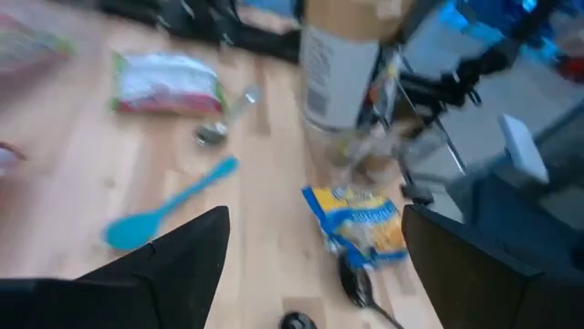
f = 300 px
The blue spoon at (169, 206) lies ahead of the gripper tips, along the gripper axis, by 19.0 centimeters.
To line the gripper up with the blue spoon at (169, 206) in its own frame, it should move 14.6 centimeters to the left and 9.3 centimeters down.
